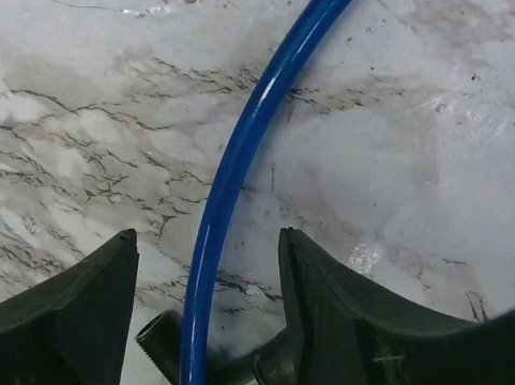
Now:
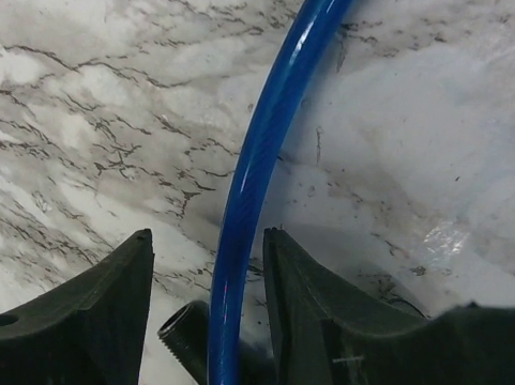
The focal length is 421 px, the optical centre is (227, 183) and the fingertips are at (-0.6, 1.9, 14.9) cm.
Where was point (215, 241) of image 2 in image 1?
[189, 257]
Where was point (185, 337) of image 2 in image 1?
[160, 340]
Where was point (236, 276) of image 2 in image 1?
[208, 283]
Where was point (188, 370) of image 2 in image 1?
[161, 370]
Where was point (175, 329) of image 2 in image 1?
[151, 334]
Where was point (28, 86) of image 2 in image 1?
[29, 123]
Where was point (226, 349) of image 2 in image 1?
[197, 345]
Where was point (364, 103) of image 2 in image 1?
[307, 147]
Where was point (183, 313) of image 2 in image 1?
[158, 321]
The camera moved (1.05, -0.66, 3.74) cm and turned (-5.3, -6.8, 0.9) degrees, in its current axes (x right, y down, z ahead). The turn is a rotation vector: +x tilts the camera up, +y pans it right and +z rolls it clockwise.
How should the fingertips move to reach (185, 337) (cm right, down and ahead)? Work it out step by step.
Same point in image 1: (160, 340)
Lens distortion: small
Without the rotation = (160, 340) rotated by (5.3, 6.8, -0.9) degrees = (214, 296)
Shift in y = 296 - 337 = -41 px
Pixels from centre = 296 - 183 = 113 px
Depth = (focal length · move down - pixels from centre · move ahead) / shift = (421 · (-0.66) - 113 · 3.74) / (-41) = (-277.86 - 422.62) / (-41) = -700.48 / (-41) = 17.1 cm
Right of the camera = (x - centre x) · depth / focal length = (185 - 227) · 17.1 / 421 = -1.7 cm
Down from the camera = (y - centre y) · depth / focal length = (337 - 183) · 17.1 / 421 = 6.3 cm
From the fingertips = (right, down, depth) - fingertips = (-1.7, 6.3, 17.1) - (-0.6, 1.9, 14.9) = (-1.1, 4.4, 2.2) cm
Between the fingers? no
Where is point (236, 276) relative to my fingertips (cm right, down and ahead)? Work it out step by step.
Same point in image 1: (208, 283)
Lens distortion: small
Without the rotation = (208, 283) rotated by (5.3, 6.8, -0.9) degrees = (259, 243)
Shift in y = 243 - 276 = -33 px
Pixels from centre = 243 - 183 = 60 px
Depth = (focal length · move down - pixels from centre · move ahead) / shift = (421 · (-0.66) - 60 · 3.74) / (-33) = (-277.86 - 224.4) / (-33) = -502.26 / (-33) = 15.2 cm
Right of the camera = (x - centre x) · depth / focal length = (236 - 227) · 15.2 / 421 = 0.3 cm
Down from the camera = (y - centre y) · depth / focal length = (276 - 183) · 15.2 / 421 = 3.4 cm
From the fingertips = (right, down, depth) - fingertips = (0.3, 3.4, 15.2) - (-0.6, 1.9, 14.9) = (0.9, 1.5, 0.3) cm
Between the fingers? maybe
